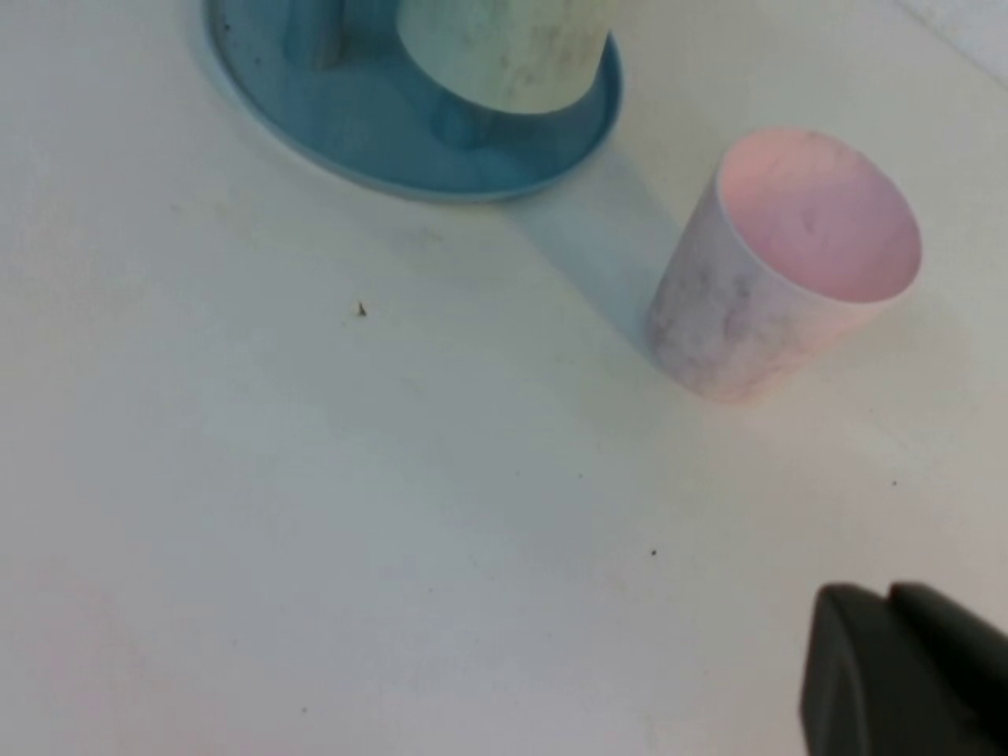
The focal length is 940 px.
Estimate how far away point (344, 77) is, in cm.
41.1
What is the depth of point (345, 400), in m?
0.337
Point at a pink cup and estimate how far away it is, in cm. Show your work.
Pixel: (799, 244)
Edge pixels: (722, 401), (854, 152)
Size in pixels = sqrt((854 - 722)^2 + (401 - 152)^2) = 282 px
Actual size: about 10.3 cm
Depth = focal length * actual size / size in pixels = 940 * 10.3 / 282 = 34.3 cm
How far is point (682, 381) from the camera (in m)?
0.379
